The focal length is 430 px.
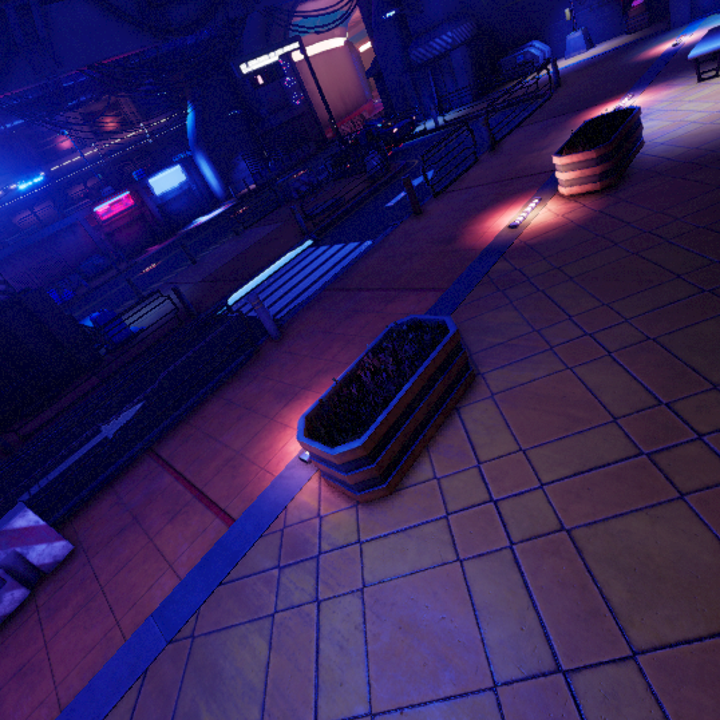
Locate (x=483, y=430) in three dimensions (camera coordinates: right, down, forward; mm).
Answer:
(1324, 743, 4742)

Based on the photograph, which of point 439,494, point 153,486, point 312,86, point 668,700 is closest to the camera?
point 668,700

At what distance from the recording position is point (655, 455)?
12.4ft

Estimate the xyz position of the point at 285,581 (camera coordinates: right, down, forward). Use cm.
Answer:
(-73, 213, 425)

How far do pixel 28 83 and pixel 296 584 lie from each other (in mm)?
19032

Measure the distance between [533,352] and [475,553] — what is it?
8.67 feet

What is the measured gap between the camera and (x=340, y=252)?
12.4 metres

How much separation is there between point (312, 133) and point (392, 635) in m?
43.7

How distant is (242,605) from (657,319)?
17.6 feet

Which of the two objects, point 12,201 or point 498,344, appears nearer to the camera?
point 498,344

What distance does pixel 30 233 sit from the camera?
99.3ft

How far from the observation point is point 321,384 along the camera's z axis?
677 cm

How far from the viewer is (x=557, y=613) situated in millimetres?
3189

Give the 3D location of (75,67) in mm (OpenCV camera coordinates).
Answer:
(-10635, -10938, 14872)

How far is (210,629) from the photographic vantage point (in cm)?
417

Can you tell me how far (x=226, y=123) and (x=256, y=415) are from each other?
39201 mm

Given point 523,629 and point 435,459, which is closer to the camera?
point 523,629

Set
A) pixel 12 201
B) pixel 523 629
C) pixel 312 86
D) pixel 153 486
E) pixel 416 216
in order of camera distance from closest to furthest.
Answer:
pixel 523 629, pixel 153 486, pixel 416 216, pixel 12 201, pixel 312 86

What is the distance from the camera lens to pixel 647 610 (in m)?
3.01

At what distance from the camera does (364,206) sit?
15.5 meters

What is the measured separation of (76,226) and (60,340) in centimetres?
2592

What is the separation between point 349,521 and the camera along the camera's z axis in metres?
4.51

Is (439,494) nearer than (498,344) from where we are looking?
Yes
